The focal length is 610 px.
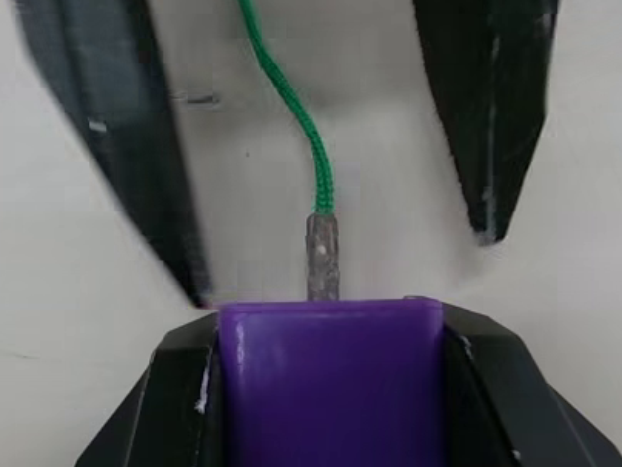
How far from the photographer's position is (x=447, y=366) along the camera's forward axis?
0.256 feet

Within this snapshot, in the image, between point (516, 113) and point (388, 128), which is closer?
point (516, 113)

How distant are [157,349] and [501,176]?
53 mm

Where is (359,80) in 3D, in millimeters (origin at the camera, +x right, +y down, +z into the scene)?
(9, -29, 120)

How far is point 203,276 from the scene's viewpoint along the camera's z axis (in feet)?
0.285

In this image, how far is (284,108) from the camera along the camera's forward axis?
0.118 meters

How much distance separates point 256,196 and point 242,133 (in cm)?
1.3

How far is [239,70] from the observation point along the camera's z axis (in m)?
0.120

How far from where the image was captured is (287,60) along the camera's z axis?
0.121 m

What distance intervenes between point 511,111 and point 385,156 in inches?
1.26

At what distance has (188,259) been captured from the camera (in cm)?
8.3

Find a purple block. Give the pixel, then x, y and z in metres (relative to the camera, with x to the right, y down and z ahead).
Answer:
[331, 415], at (0.003, 0.023, 0.075)

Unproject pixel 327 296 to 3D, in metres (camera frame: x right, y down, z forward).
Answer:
(0.002, 0.010, 0.099)

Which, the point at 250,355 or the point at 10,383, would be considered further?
the point at 10,383

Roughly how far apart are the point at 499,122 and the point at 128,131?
0.050 meters

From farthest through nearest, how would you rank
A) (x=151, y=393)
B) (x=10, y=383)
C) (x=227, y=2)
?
(x=227, y=2)
(x=10, y=383)
(x=151, y=393)

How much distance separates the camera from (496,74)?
3.28 inches

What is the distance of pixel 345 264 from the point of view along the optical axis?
10.6 centimetres
